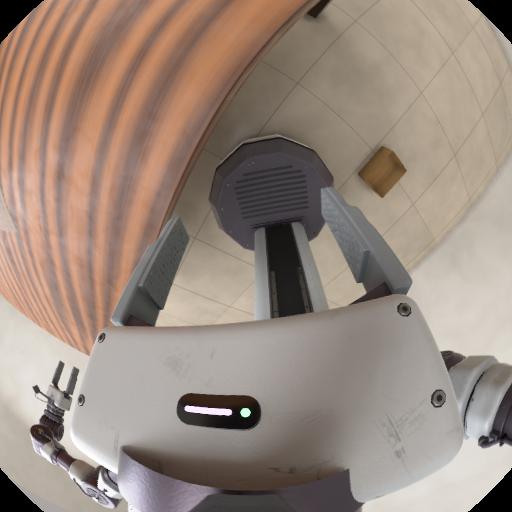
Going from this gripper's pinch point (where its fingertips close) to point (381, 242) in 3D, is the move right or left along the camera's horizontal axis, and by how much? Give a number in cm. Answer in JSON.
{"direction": "right", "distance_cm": 6.0}

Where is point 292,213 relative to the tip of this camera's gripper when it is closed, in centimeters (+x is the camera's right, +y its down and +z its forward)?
(15.1, -14.1, 64.3)

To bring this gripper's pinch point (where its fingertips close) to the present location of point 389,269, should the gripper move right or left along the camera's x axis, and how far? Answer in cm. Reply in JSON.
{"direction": "right", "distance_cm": 5.5}

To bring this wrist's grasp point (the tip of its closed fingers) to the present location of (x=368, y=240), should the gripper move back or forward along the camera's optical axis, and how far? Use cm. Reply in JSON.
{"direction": "back", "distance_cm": 6.4}

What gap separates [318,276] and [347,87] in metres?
0.857

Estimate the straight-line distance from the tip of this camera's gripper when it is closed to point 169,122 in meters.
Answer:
0.126

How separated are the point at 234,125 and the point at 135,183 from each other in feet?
2.498

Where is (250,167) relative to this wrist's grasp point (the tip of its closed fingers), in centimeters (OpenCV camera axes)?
(-1.5, -28.3, 52.0)

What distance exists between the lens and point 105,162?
0.168 m

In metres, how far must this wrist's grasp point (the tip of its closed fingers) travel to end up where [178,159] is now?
0.106

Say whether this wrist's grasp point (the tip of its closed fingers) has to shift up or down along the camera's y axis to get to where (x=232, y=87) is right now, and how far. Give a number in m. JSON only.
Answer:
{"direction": "up", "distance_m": 0.120}

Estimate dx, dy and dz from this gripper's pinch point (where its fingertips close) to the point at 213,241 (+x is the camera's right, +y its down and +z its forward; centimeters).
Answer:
(-25.1, -5.7, 104.2)

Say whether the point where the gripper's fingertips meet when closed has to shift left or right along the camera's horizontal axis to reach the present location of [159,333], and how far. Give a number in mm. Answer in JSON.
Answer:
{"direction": "left", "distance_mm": 24}

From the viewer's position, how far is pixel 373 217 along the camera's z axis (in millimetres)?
1067

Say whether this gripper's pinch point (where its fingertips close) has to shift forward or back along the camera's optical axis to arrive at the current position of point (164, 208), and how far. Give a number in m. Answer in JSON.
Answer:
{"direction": "forward", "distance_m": 0.070}

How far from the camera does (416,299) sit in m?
1.226

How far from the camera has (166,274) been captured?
114mm

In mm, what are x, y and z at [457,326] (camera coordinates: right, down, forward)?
(1400, 490, 821)

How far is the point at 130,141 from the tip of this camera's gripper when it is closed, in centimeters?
15.7

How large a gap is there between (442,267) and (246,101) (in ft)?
5.730
